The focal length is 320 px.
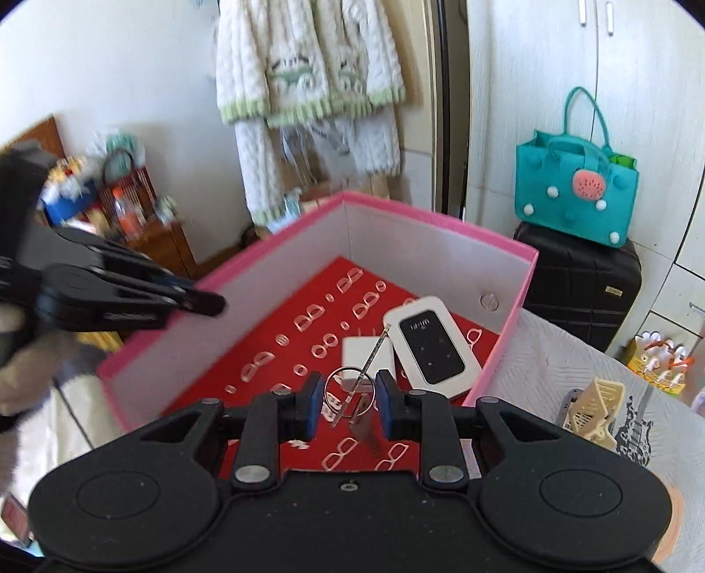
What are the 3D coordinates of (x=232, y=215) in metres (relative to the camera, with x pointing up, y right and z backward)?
(0.434, -0.558, -1.479)

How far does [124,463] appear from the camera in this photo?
5.1 centimetres

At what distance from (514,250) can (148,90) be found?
4.547ft

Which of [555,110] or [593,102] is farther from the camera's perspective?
[555,110]

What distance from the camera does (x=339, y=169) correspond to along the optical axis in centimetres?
138.5

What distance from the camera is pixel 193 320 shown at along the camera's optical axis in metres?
0.243

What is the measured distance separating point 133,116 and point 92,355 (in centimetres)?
91.5

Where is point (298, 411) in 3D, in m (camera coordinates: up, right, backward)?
(-0.030, -0.014, -0.091)

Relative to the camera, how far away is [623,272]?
1.855 feet

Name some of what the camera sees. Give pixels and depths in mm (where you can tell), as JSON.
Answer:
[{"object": "pink box", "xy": [441, 218], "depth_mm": 274}, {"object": "key ring", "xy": [349, 391]}]

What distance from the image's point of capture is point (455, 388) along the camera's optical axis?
0.245 metres

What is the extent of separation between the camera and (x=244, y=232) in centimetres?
152.6

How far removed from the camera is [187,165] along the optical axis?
1197mm

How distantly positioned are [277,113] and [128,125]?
0.710 meters

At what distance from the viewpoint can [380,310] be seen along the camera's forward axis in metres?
0.320

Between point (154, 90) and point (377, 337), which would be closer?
point (377, 337)

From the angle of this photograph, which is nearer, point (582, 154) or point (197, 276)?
point (582, 154)

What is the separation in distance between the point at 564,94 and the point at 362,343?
2.719 feet
